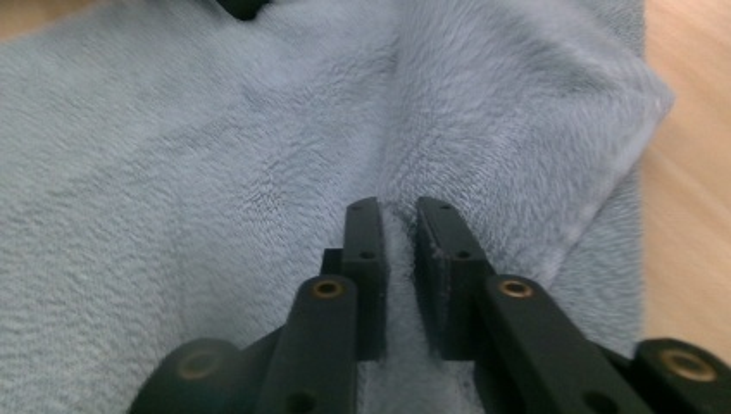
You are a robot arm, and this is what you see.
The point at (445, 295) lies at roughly 74 mm from the camera.
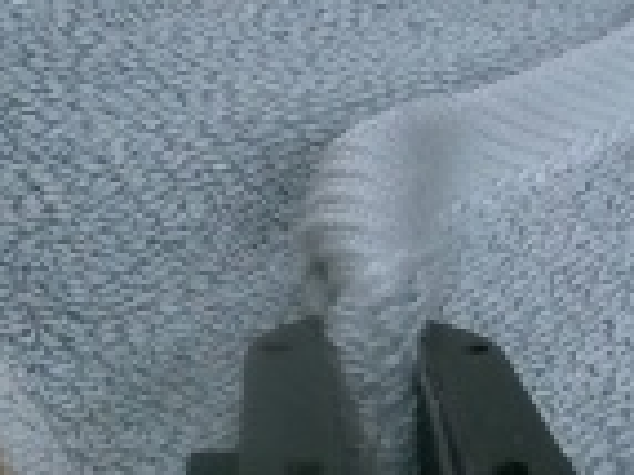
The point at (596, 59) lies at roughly 174 mm from the camera.
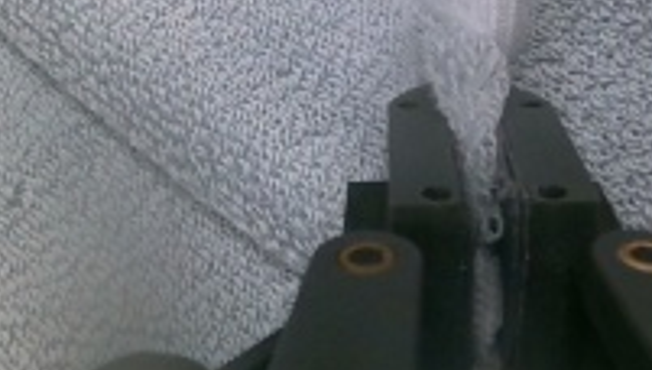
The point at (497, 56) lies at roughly 94 mm from the camera.
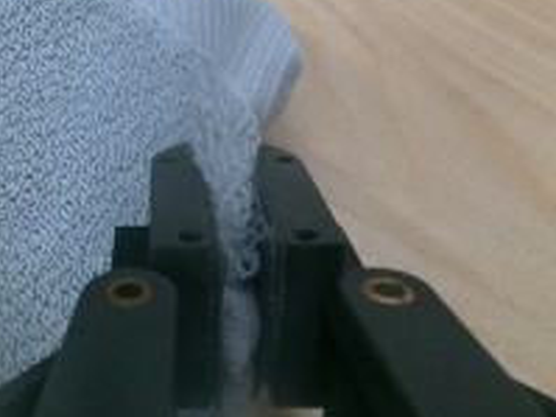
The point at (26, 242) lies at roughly 96 mm from the camera.
